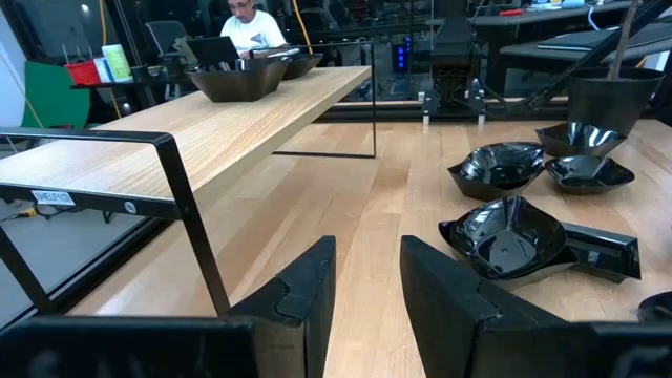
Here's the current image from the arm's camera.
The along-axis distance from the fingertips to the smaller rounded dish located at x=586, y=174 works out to 29.0 cm.
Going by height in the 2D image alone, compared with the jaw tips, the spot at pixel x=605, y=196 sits higher.
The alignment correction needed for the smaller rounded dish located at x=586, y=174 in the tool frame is 28.4 cm right and 6.2 cm down.
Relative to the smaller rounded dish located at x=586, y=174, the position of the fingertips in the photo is lower.
